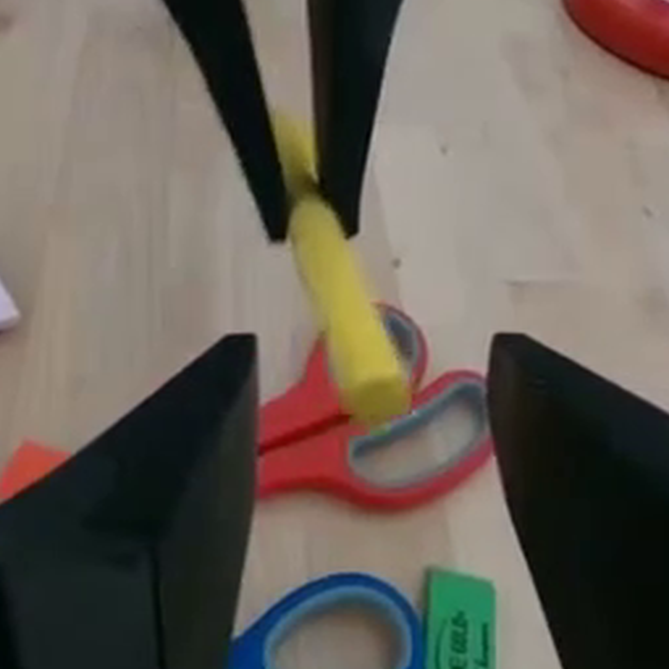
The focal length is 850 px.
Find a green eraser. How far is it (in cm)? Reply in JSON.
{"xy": [457, 594], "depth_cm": 25.0}
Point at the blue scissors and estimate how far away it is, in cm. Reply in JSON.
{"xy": [365, 591], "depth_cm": 24.0}
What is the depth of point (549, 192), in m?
0.402
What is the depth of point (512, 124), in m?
0.438
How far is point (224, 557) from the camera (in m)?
0.080
